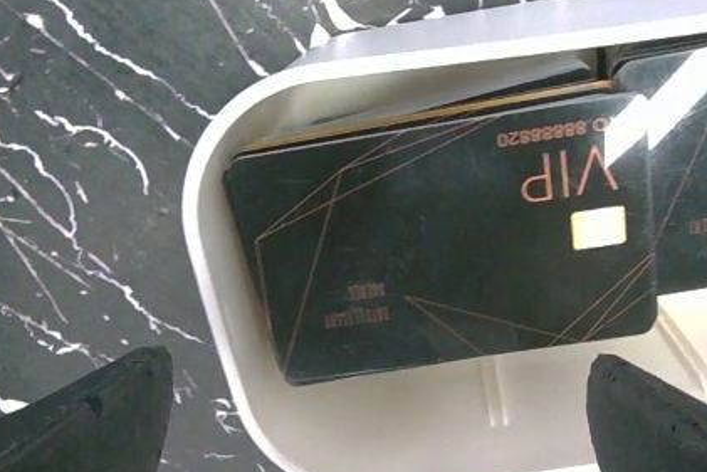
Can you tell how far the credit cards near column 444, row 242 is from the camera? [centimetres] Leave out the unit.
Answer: 15.5
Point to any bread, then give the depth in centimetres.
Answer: No bread in view
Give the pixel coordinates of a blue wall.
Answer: No blue wall in this image
